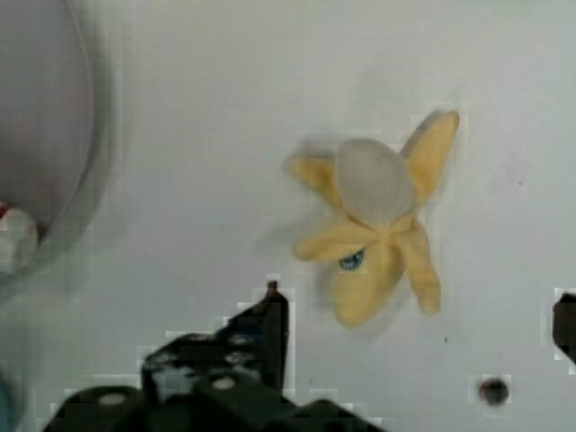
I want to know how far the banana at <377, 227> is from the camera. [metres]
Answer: I'd estimate 0.317 metres.
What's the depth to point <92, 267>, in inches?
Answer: I'd say 13.4 inches.
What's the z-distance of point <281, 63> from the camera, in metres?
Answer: Close to 0.343 metres.
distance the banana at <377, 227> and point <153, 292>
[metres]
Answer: Just about 0.138 metres.
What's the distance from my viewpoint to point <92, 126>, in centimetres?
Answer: Looks like 34.3 centimetres.
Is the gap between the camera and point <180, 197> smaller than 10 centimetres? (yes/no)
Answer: no
